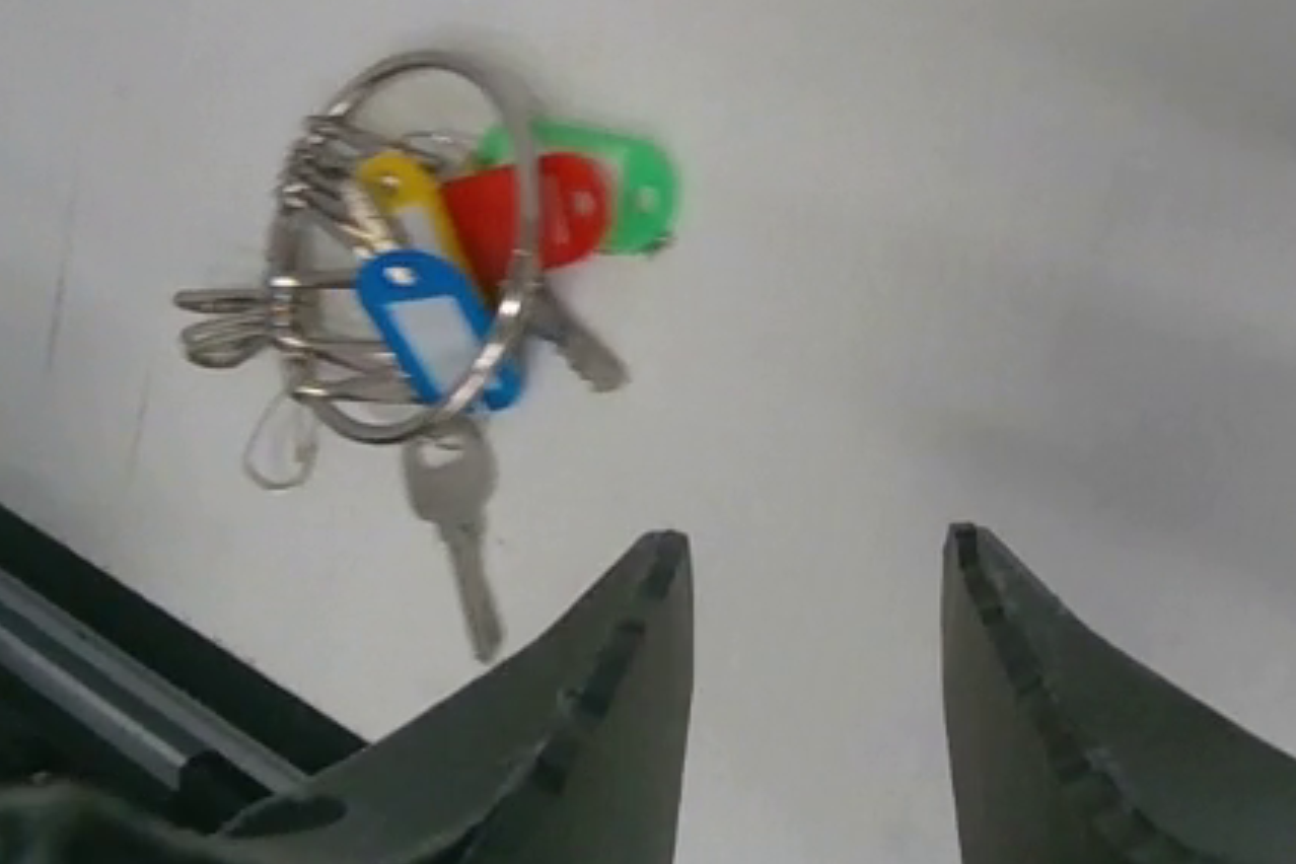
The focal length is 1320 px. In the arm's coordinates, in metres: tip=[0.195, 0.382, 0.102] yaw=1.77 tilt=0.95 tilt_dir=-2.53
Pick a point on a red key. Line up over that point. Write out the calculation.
Red key: at (479, 199)
Going straight down, the gripper lands at: (1061, 481)
Gap right in the image ~ -0.121 m
Gap up in the image ~ 0.054 m
Image right, in the arm's axes = (cos(yaw), sin(yaw)) = (cos(1.77), sin(1.77)) = (-0.198, 0.980)
Image up, in the arm's axes = (-sin(yaw), cos(yaw)) = (-0.980, -0.198)
Move = gap right * image right + gap up * image up = -0.121 * (-0.198, 0.980) + 0.054 * (-0.980, -0.198) = (-0.029, -0.129) m
Target = tip + move = (0.195, 0.382) + (-0.029, -0.129) = (0.166, 0.253) m
Length of the move = sqrt((-0.029)**2 + (-0.129)**2) = 0.132 m
Lined up to begin with (within 0.02 m)? 0.132 >= 0.02, so no
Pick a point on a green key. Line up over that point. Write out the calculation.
Green key: at (631, 156)
Going straight down, the gripper lands at: (1061, 481)
Gap right in the image ~ -0.088 m
Gap up in the image ~ 0.061 m
Image right, in the arm's axes = (cos(yaw), sin(yaw)) = (cos(1.77), sin(1.77)) = (-0.198, 0.980)
Image up, in the arm's axes = (-sin(yaw), cos(yaw)) = (-0.980, -0.198)
Move = gap right * image right + gap up * image up = -0.088 * (-0.198, 0.980) + 0.061 * (-0.980, -0.198) = (-0.042, -0.098) m
Target = tip + move = (0.195, 0.382) + (-0.042, -0.098) = (0.153, 0.284) m
Length of the move = sqrt((-0.042)**2 + (-0.098)**2) = 0.107 m
Lined up to begin with (within 0.02 m)? 0.107 >= 0.02, so no
